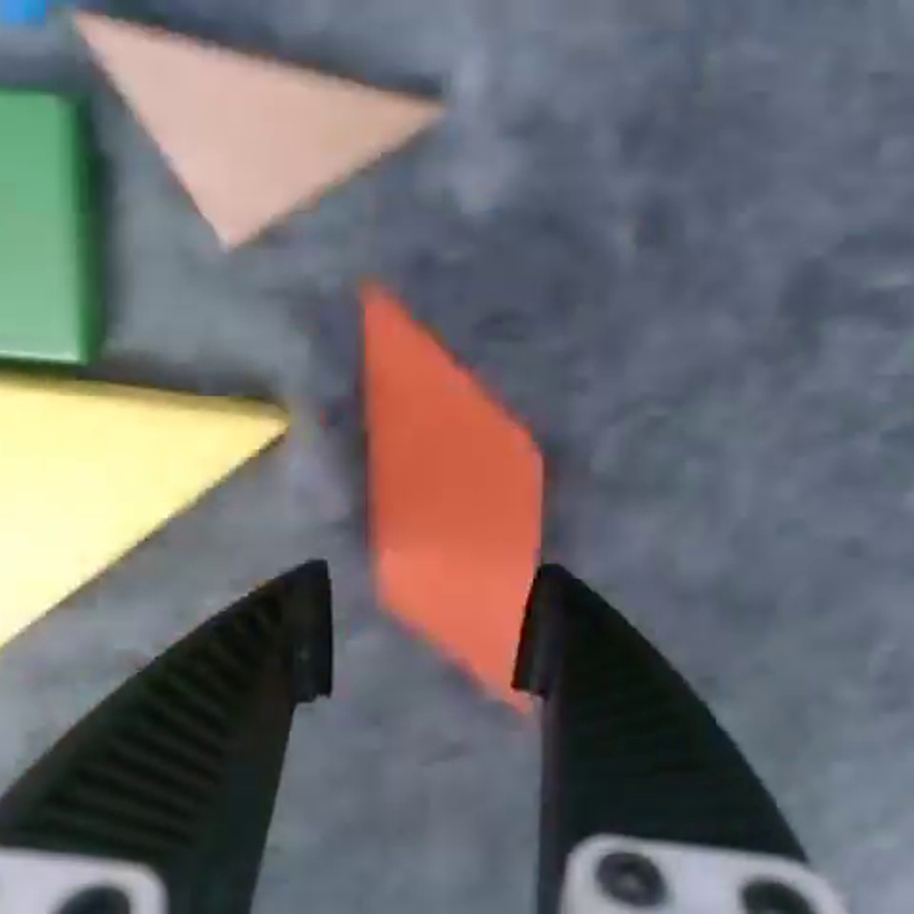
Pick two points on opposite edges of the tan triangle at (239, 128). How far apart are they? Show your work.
Actual size ~ 2.3 cm
Edges: (213, 231), (259, 56)
Size in pixels = sqrt((259 - 213)**2 + (231 - 56)**2) = 181 px
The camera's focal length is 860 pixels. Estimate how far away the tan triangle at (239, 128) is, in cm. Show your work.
Distance from the camera = focal length * actual size / size in pixels = 860 * 2.3 / 181 = 10.9 cm
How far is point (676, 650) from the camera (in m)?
0.153
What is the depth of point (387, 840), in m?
0.165
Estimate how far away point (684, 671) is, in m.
0.154
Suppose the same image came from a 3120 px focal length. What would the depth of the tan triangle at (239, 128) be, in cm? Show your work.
Distance from the camera = focal length * actual size / size in pixels = 3120 * 2.3 / 181 = 39.6 cm
